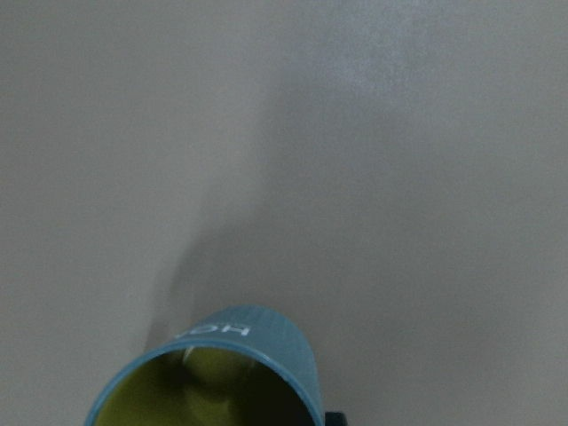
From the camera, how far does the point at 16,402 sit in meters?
0.234

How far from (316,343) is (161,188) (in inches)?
5.04

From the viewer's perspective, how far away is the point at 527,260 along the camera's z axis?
245mm

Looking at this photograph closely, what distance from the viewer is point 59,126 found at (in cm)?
24.2

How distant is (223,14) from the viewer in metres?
0.248

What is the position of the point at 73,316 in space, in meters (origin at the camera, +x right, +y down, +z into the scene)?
(-0.122, 0.060, 0.237)

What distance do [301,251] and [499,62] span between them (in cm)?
16.7

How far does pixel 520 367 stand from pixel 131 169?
25.7 cm

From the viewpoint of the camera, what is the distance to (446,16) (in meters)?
0.251

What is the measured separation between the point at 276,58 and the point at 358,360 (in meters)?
0.186

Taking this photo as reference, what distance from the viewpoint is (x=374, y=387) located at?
238mm

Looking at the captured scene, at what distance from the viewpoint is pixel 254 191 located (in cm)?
24.3

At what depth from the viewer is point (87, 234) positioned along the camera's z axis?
239 mm

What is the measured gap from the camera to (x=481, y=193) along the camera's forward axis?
24.6cm

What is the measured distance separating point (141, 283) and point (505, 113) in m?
0.240

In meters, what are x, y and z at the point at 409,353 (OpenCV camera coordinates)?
(0.073, 0.083, 0.240)

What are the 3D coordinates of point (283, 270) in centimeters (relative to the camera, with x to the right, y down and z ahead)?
(-0.1, 3.4, 24.1)

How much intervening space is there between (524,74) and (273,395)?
0.793 feet
